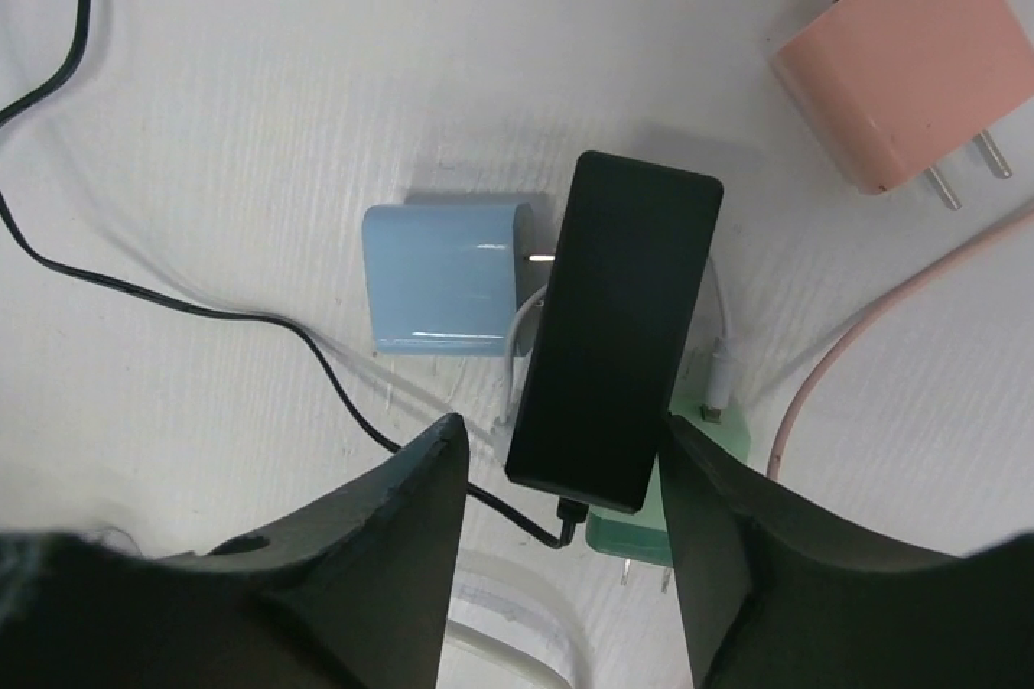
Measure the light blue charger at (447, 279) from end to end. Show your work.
Physical span ≈ 4.0 cm
Endpoints: (447, 205), (447, 354)
Span in the image = 354 - 205 = 149 px
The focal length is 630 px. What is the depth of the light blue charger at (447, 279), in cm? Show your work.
Depth = focal length · physical span / span in the image = 630 · 4.0 / 149 = 16.9 cm
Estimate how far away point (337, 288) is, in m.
0.190
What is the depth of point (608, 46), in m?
0.163
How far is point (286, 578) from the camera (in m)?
0.055
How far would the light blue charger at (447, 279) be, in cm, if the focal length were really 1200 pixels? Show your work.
Depth = focal length · physical span / span in the image = 1200 · 4.0 / 149 = 32.2 cm
